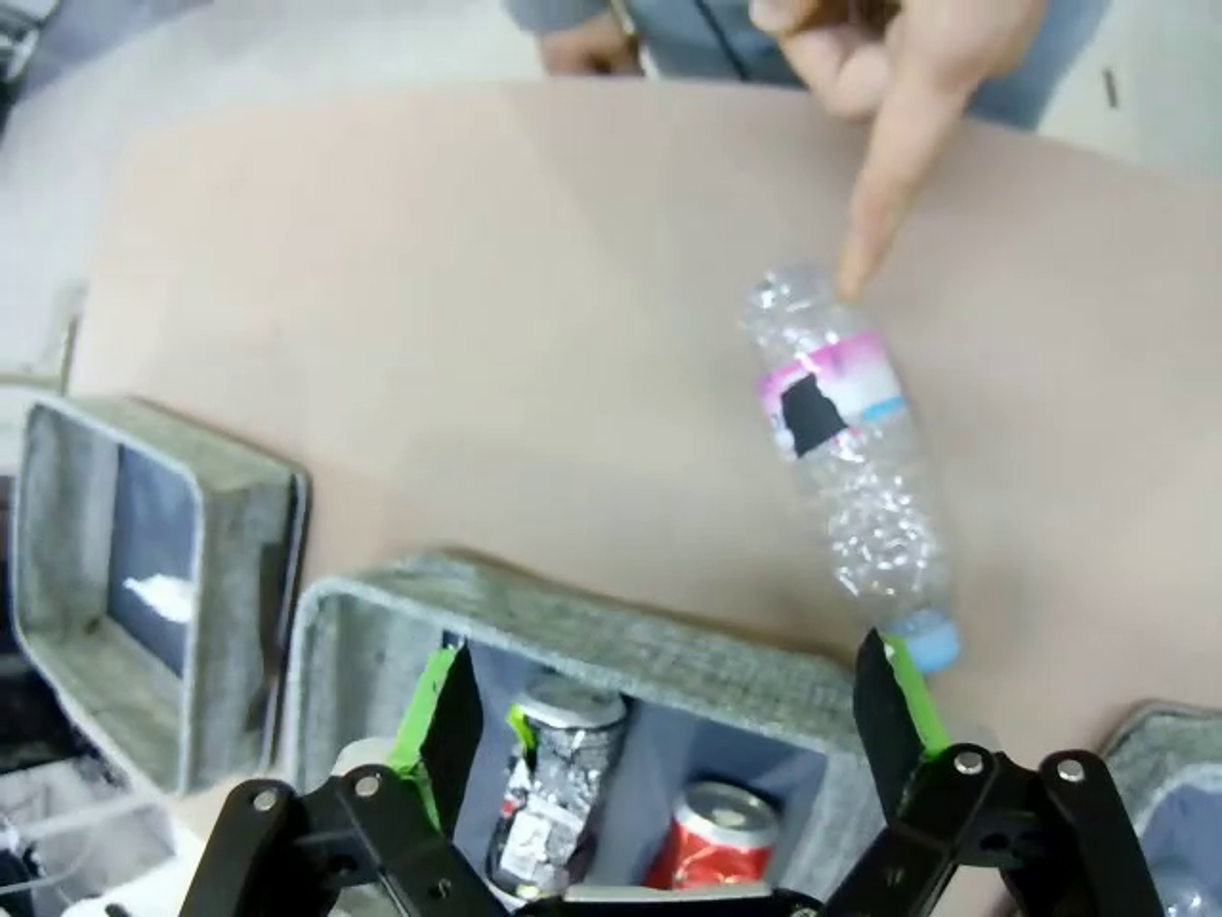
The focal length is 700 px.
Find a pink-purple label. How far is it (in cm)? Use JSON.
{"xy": [856, 375], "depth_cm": 24.4}
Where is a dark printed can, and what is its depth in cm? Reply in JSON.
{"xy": [554, 774], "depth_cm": 30.1}
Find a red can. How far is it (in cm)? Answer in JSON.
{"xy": [718, 833], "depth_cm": 26.5}
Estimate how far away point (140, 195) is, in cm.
50.4
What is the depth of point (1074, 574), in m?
0.257
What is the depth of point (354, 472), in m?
0.394
